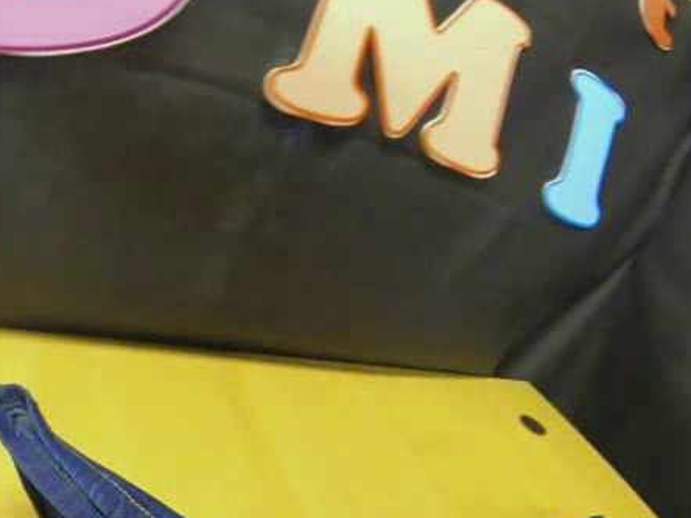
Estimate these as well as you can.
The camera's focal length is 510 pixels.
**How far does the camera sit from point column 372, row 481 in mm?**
433

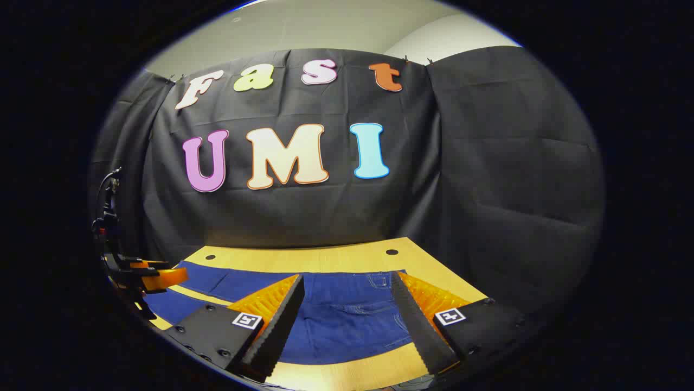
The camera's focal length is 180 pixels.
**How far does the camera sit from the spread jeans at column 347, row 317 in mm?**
327

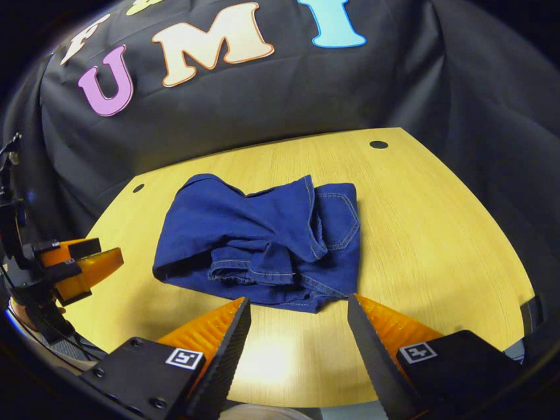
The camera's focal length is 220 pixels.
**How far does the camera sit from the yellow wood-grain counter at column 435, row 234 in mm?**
291

